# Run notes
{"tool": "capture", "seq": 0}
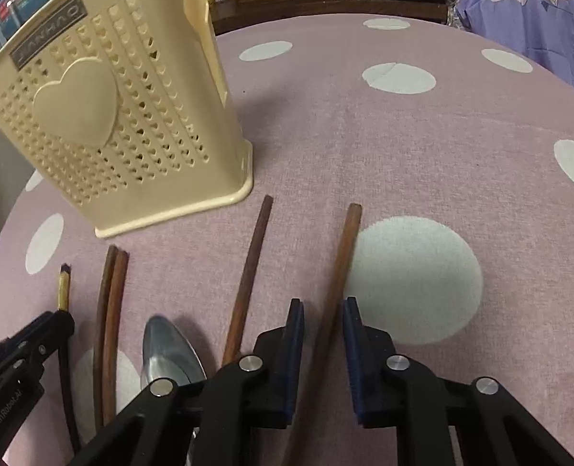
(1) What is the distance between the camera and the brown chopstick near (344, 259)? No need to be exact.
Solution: 14 centimetres
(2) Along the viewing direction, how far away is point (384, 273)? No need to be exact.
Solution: 14 centimetres
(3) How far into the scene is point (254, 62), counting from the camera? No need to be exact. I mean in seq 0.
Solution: 32 centimetres
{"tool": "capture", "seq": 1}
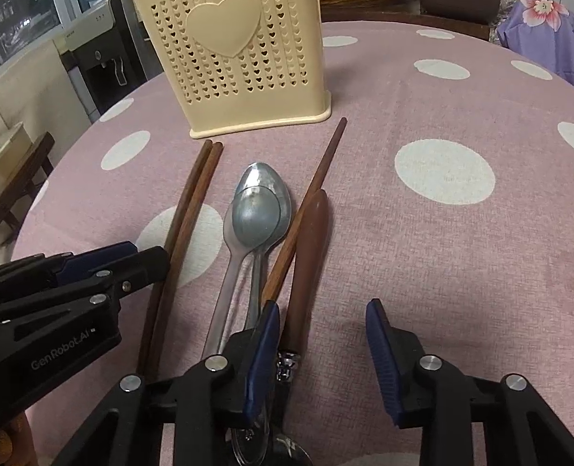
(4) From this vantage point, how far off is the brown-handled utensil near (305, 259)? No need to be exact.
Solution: 15 centimetres
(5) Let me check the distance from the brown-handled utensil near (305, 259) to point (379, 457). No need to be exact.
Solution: 10 centimetres
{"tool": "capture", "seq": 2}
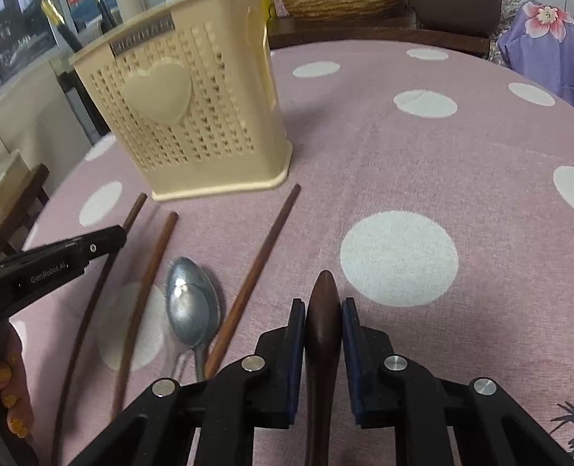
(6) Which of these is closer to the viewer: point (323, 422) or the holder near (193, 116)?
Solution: Point (323, 422)
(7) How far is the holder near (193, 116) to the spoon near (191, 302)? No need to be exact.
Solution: 12 centimetres
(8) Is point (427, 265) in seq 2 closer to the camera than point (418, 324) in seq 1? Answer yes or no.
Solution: No
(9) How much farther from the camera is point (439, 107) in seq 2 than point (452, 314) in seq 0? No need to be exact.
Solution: 15 centimetres
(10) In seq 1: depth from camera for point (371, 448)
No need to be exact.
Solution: 9 centimetres
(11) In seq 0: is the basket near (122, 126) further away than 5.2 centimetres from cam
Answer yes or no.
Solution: Yes
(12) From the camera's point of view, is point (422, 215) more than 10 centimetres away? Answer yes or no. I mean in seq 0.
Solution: Yes
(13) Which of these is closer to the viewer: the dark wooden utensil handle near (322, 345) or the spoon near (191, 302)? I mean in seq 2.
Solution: The dark wooden utensil handle
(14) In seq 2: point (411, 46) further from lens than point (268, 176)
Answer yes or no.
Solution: Yes
